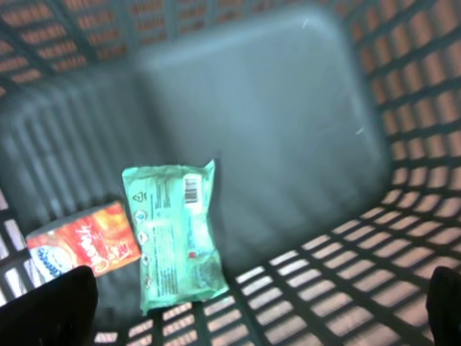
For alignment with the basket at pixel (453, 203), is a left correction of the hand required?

no

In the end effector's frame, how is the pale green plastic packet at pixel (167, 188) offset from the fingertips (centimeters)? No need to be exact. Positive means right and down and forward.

-8, 6, 18

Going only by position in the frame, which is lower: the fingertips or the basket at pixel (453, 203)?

the fingertips

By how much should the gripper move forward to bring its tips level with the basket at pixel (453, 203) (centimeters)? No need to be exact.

16

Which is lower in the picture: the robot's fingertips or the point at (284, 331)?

the point at (284, 331)

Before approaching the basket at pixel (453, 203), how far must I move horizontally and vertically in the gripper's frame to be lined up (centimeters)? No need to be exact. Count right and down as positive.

17, 7

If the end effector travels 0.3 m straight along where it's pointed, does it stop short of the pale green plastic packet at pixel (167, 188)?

no

